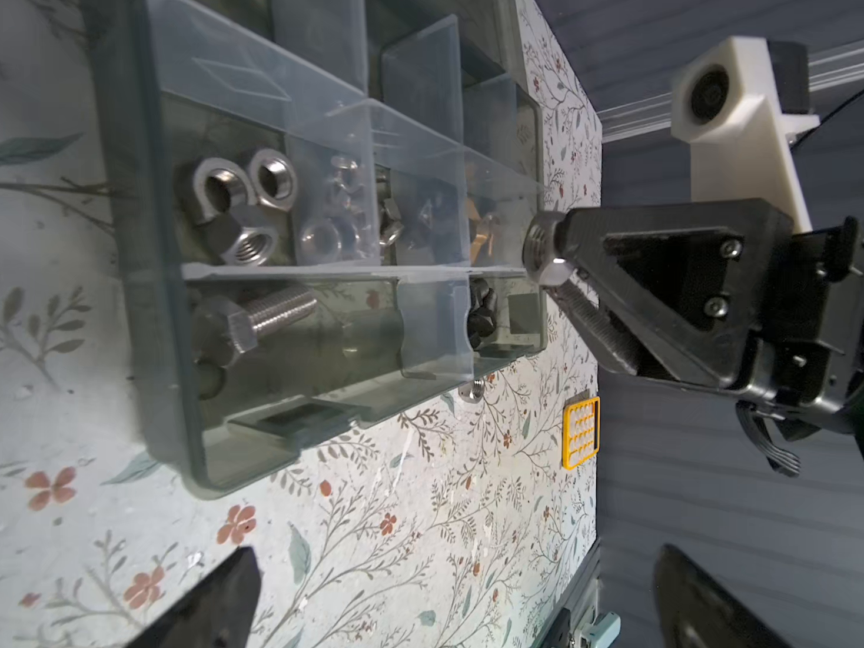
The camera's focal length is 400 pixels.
Operator: how much to nudge the hand left or right for the bolt at (262, 322)
(in centimeters)
Robot: left: 7.9 centimeters
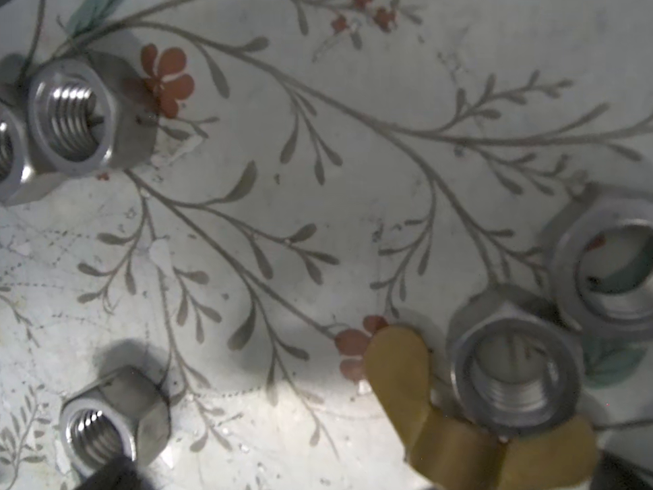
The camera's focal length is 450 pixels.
Operator: how much to nudge the hand left or right for the brass wing nut at (478, 445)
(in centimeters)
Robot: right: 2.3 centimeters
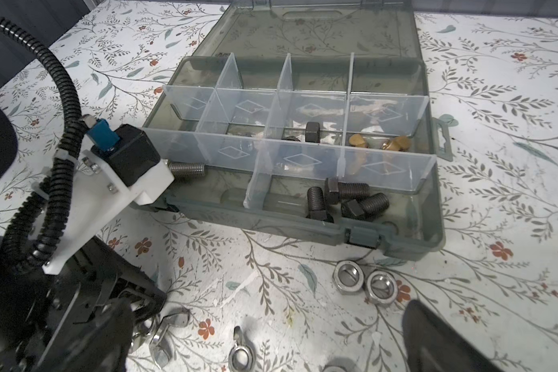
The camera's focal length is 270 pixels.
Operator: how much to nudge the hand left or right for the organiser case at (435, 225)
(in centimeters)
Robot: right: 12.9 centimeters
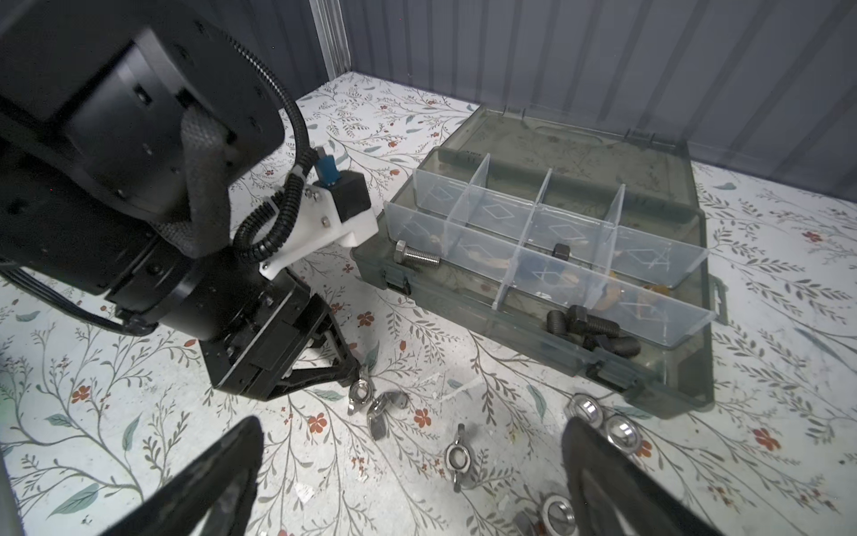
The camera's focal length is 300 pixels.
Operator: how much to nudge the hand left or right for the silver bolt at (418, 255)
(in centimeters)
Robot: right: 0.9 centimeters
